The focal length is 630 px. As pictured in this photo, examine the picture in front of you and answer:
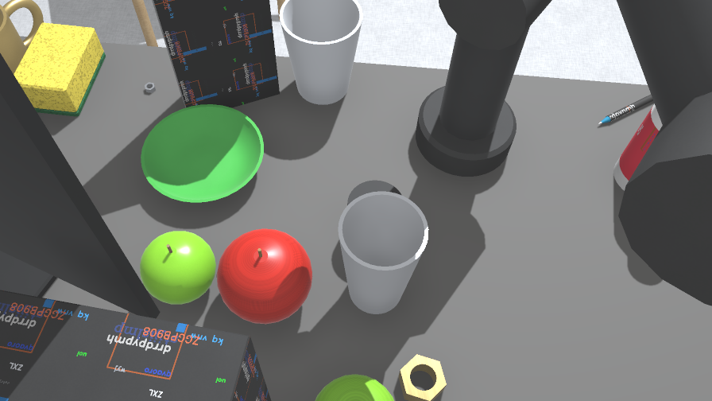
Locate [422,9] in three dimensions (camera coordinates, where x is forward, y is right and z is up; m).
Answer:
(1.889, 0.198, 0.571)

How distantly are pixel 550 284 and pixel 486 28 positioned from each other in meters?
0.231

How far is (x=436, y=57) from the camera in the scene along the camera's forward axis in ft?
5.857

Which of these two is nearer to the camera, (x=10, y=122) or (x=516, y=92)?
(x=10, y=122)

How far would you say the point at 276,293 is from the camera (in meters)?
0.476

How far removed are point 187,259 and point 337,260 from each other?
0.432 ft

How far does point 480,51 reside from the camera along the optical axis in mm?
496

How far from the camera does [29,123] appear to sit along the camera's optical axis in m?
0.240

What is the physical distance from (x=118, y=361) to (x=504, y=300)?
13.35 inches

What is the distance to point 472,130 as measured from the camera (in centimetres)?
57.5

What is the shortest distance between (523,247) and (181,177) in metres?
0.322

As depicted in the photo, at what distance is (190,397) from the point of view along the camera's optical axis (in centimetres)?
29.8

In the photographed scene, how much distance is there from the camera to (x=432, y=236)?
0.573 metres

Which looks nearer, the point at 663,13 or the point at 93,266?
the point at 663,13

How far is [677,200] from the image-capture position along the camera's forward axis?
7.75 inches

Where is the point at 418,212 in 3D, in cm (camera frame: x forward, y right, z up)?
(46.4, 4.6, -0.8)

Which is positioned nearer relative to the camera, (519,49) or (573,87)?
(519,49)

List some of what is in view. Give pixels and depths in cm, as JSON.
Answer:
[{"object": "pen", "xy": [627, 109], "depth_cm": 65.0}, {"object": "sponge", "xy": [60, 68], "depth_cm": 61.4}, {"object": "nut", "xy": [427, 367], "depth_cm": 49.8}, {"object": "cup", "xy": [321, 60], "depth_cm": 58.5}]
